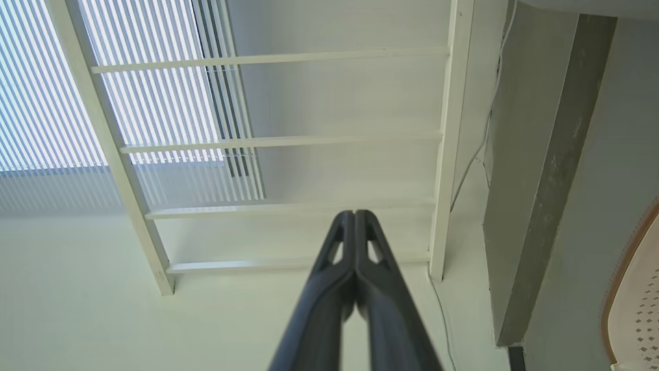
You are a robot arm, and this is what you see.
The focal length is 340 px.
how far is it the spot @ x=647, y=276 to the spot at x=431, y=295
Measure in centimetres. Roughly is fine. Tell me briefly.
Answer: Best guess: 65 centimeters.
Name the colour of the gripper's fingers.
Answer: Dark grey or black
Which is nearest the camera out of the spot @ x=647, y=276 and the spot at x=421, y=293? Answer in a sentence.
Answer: That would be the spot @ x=647, y=276.
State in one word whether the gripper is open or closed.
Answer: Closed
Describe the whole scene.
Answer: A pale room is seen at an odd angle, with a white ladder-like frame of long bars in front of a bright area covered by slatted blinds. A thin cable runs along the wall beside a grey block-like ledge on the right. Part of a cream perforated surface with a brown curved edge shows at the lower right.
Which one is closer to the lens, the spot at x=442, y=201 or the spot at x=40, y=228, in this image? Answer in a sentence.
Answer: The spot at x=442, y=201 is in front.
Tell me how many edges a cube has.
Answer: Twelve edges
